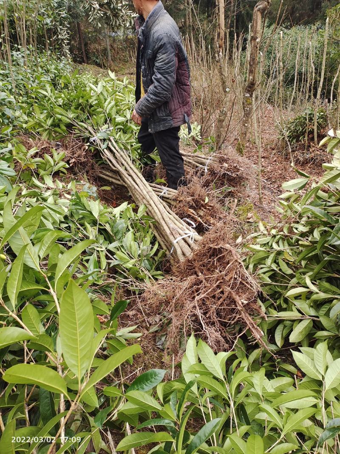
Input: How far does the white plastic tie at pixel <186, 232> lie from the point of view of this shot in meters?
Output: 1.76
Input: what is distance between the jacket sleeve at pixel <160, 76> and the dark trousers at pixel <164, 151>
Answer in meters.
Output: 0.47
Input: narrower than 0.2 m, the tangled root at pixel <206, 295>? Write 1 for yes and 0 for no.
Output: 0
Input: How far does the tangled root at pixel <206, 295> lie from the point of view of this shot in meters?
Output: 1.39
